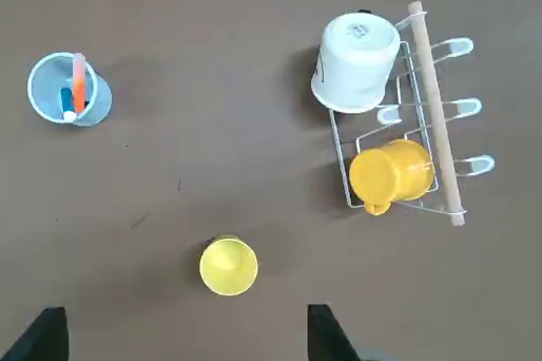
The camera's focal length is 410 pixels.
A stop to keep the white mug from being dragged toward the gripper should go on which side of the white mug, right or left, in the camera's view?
Left.
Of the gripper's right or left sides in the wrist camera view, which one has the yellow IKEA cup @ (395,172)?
Right.
